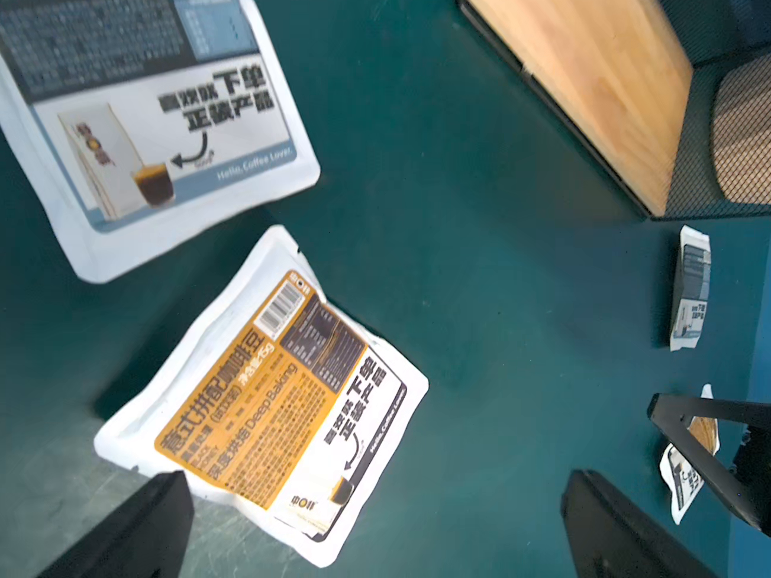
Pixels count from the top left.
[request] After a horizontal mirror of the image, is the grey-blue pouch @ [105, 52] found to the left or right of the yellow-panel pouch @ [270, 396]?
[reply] right
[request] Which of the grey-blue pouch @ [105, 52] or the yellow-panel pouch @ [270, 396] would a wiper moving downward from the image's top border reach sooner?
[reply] the grey-blue pouch
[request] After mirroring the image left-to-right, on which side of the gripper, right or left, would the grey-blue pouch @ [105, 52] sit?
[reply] right
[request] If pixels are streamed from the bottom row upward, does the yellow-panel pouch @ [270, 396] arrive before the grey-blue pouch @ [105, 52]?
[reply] yes
